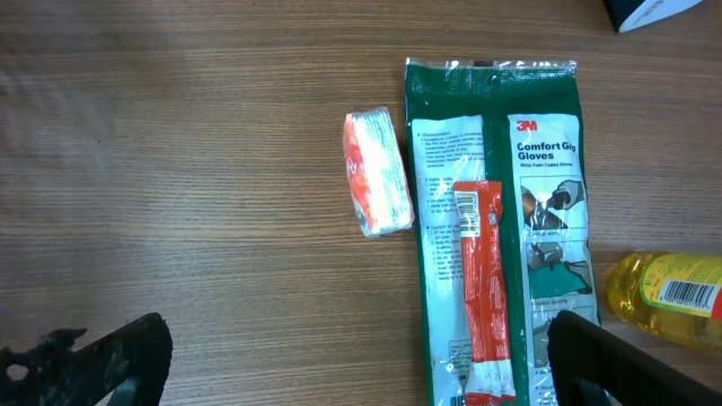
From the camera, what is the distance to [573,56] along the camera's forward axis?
0.292 meters

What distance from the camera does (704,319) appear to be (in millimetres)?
210

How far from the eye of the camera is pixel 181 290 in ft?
0.796

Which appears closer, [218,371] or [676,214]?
[218,371]

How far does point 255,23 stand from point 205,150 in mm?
100

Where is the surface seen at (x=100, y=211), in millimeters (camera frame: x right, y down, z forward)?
(-174, 5, 242)

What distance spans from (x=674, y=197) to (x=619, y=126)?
0.072 meters

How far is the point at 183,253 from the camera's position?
245mm

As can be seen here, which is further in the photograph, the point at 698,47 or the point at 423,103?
the point at 698,47

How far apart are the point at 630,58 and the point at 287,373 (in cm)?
36.2

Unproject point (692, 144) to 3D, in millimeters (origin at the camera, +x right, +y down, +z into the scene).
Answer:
(270, -48, 297)

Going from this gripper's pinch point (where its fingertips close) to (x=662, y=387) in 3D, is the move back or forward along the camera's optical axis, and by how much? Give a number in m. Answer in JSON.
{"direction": "back", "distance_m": 0.038}

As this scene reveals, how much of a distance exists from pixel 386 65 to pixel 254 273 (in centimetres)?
17.8

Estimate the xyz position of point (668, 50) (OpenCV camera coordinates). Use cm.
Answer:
(25.5, -12.8, 30.2)

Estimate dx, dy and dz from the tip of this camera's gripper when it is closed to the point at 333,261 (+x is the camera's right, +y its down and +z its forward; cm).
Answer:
(-1.9, 0.6, 16.0)

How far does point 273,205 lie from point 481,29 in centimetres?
20.9

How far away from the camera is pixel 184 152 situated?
0.824ft

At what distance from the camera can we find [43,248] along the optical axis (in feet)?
0.773

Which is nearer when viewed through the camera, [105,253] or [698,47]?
[105,253]

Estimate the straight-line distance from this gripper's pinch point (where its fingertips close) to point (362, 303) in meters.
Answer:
0.164

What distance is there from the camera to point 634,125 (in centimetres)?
29.2

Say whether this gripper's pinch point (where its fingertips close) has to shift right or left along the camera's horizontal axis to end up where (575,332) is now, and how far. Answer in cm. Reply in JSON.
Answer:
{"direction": "right", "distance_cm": 4.6}

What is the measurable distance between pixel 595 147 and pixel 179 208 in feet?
1.028

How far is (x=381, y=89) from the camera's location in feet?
0.890

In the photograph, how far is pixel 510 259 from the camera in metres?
0.251
